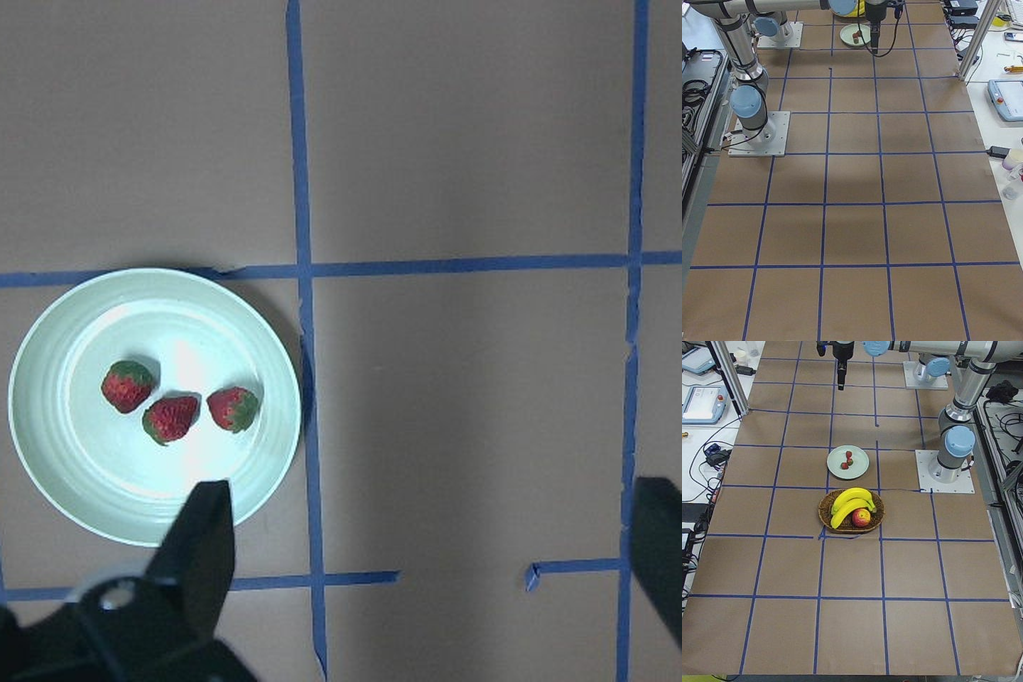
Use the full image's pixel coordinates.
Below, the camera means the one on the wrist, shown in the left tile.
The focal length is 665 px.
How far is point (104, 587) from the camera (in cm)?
10.1
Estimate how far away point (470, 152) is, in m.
0.465
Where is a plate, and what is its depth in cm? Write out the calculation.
Pixel: (85, 469)
Edges: (14, 441), (291, 366)
Size in the image = sqrt((291 - 14)**2 + (441 - 366)**2) = 287 px
Actual size ~ 19.6 cm
Distance from the camera = focal length * actual size / size in the image = 665 * 19.6 / 287 = 45.4 cm
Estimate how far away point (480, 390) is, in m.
0.488
